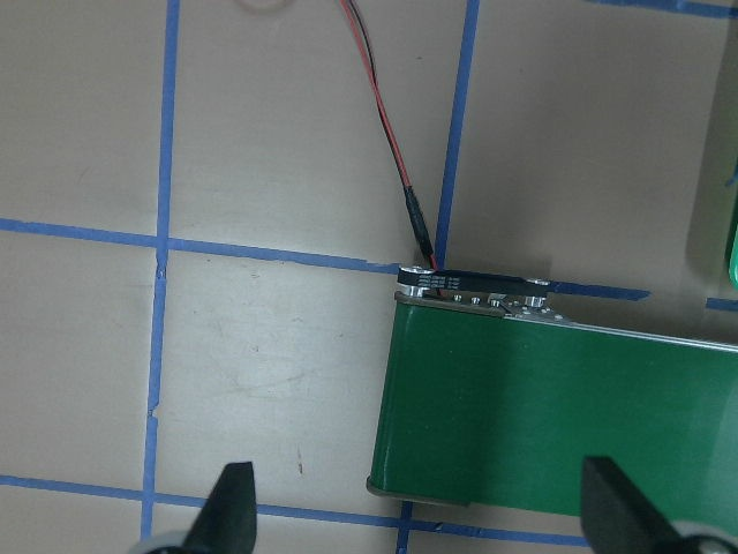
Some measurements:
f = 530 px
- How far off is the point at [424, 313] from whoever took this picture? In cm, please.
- It's 39.6 centimetres away.
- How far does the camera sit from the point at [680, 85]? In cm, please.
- Roughly 44.0 centimetres from the viewpoint.
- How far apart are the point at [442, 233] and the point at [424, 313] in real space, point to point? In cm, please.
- Roughly 9.1 centimetres.
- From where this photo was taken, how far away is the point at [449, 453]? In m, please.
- Its depth is about 0.411 metres.
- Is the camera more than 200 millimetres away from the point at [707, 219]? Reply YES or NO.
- YES
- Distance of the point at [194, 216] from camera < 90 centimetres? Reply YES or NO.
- YES
